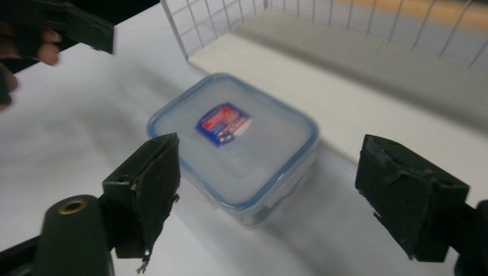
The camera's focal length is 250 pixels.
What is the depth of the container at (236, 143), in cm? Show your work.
Physical span ≈ 8.8 cm
Opposite edges: (194, 183), (275, 99)
Apparent span = √((275 - 194)² + (183 - 99)²) = 117 px
Depth = focal length × physical span / apparent span = 250 × 8.8 / 117 = 18.8 cm
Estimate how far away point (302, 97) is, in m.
0.248
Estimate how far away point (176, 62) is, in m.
0.352
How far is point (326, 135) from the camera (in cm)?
21.5
